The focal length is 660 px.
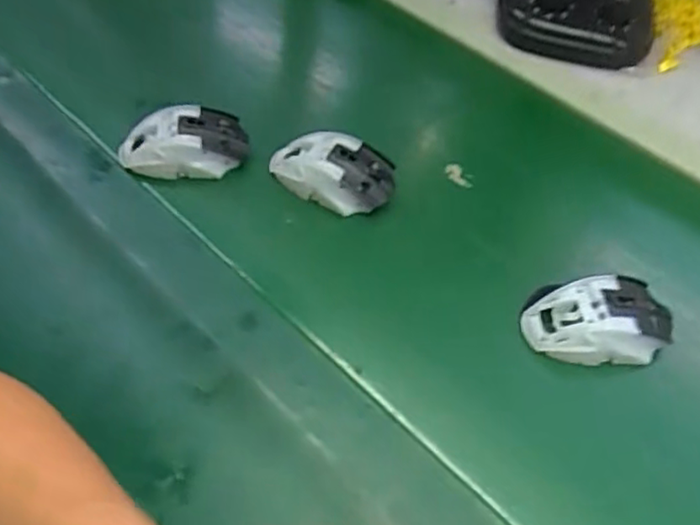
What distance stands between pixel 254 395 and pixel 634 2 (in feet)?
1.92

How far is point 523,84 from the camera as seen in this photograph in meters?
0.67

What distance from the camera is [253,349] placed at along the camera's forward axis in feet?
1.65

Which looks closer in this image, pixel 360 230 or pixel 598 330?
pixel 598 330

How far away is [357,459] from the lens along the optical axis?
0.46m

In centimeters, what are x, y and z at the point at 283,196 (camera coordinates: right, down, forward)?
(-6.1, -6.0, 59.9)

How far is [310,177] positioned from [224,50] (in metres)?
0.47

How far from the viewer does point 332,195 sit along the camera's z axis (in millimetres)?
581

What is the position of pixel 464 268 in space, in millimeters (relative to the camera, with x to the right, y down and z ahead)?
(98, 5, 562)

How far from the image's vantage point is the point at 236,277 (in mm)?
541

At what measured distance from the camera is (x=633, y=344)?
0.50 m

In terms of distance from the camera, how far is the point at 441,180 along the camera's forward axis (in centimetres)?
61.4

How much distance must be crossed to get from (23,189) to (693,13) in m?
0.72

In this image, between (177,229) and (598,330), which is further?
(177,229)

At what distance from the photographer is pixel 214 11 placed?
918mm

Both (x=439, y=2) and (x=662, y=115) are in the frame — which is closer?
(x=662, y=115)

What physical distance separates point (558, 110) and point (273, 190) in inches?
11.85

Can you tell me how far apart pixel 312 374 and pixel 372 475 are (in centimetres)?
8.2

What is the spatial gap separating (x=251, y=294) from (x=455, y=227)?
190 mm

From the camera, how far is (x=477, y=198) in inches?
23.79

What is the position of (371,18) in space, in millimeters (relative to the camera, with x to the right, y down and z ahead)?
(23, -266, 716)

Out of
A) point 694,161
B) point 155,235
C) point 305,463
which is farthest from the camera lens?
point 694,161

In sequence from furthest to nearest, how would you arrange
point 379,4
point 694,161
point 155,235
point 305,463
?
point 379,4 > point 694,161 > point 155,235 > point 305,463
